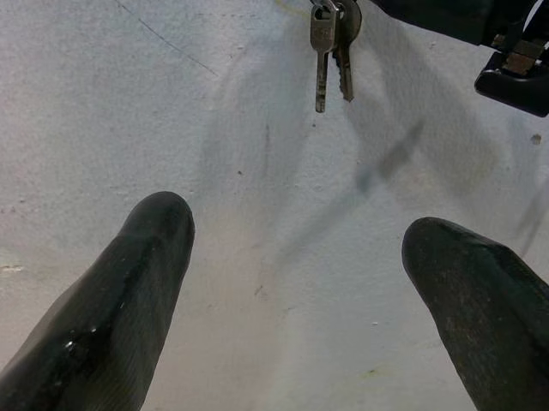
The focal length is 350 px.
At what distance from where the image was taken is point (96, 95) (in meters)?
0.181

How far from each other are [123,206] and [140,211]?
0.433 feet

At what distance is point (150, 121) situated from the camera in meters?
0.190

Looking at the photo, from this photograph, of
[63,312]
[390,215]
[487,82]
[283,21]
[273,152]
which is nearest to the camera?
[63,312]

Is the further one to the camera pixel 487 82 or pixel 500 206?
pixel 500 206

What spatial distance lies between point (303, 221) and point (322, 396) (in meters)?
0.192

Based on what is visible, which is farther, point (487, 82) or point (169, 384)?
point (169, 384)

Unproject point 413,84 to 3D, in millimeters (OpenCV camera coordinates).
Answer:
(80, -71, 204)

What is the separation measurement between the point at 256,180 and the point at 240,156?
18mm

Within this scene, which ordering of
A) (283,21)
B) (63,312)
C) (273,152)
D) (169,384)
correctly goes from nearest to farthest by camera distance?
(63,312) < (283,21) < (273,152) < (169,384)

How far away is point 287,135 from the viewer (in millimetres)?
207

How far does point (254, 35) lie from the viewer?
0.590 ft

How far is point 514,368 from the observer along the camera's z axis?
0.062 m

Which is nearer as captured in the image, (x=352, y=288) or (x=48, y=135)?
(x=48, y=135)

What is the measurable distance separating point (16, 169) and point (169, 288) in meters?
0.165

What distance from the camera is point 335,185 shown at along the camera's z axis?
0.227 meters

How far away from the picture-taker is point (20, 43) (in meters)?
0.166

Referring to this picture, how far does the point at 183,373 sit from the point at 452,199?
24.7 centimetres

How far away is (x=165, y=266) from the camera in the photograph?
3.10 inches

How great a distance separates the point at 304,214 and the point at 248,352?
0.131 meters

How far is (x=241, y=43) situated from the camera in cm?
18.1

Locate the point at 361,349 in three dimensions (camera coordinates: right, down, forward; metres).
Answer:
(0.073, 0.127, 0.303)

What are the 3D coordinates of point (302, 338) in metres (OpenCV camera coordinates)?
(0.021, 0.110, 0.286)
